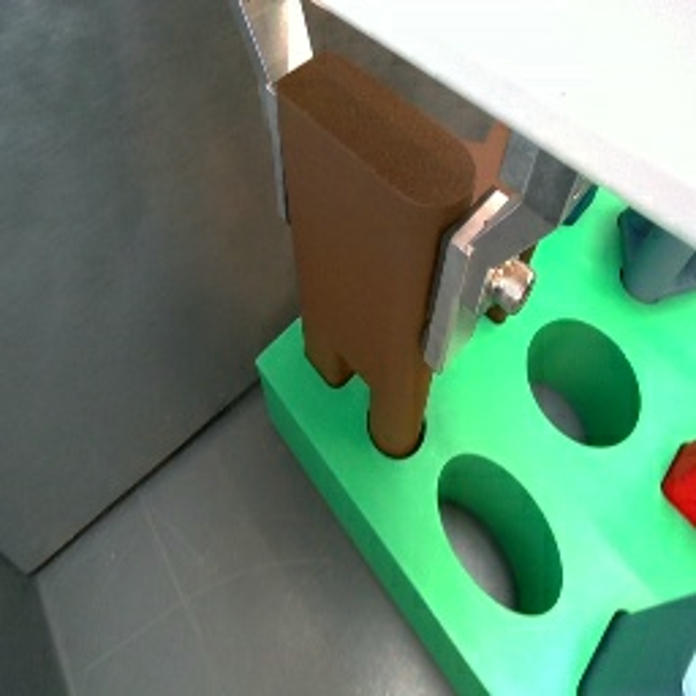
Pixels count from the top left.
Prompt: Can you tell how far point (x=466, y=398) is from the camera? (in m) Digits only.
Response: 0.202

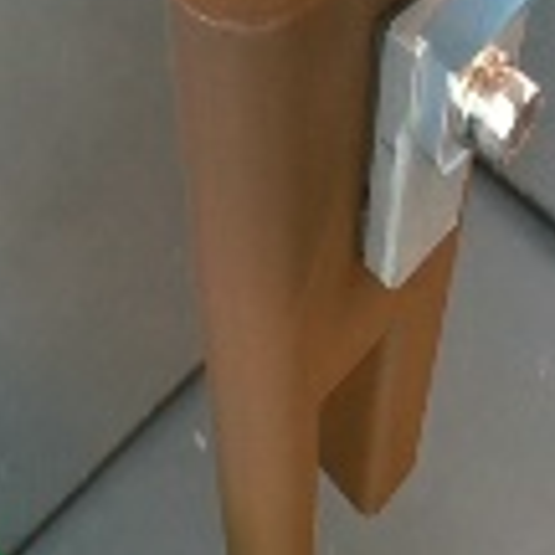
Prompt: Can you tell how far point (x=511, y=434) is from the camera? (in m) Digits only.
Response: 0.355

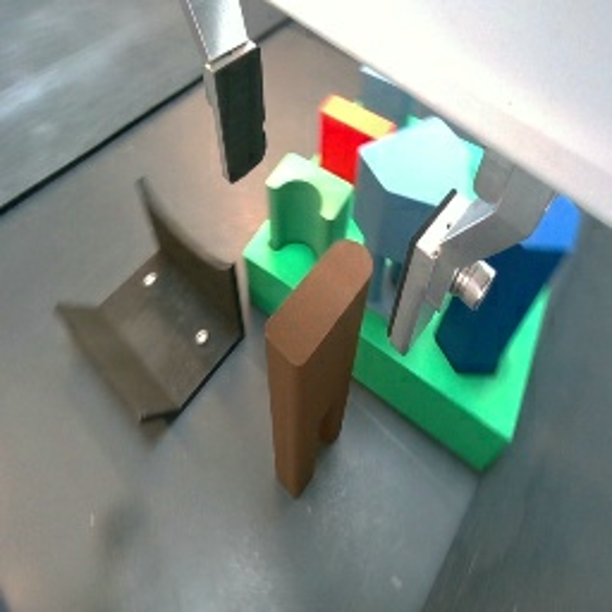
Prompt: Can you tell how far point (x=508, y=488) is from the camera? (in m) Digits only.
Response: 0.261

